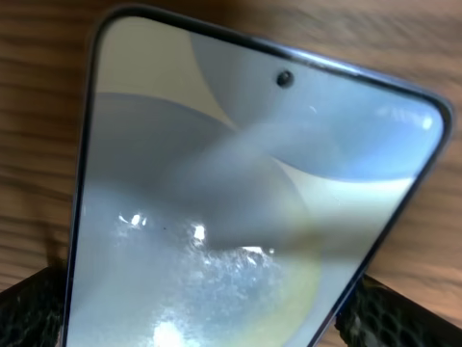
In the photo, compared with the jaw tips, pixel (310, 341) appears lower.
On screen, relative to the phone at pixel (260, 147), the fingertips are lower.
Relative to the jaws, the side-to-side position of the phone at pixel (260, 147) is 1.2 centimeters to the right.
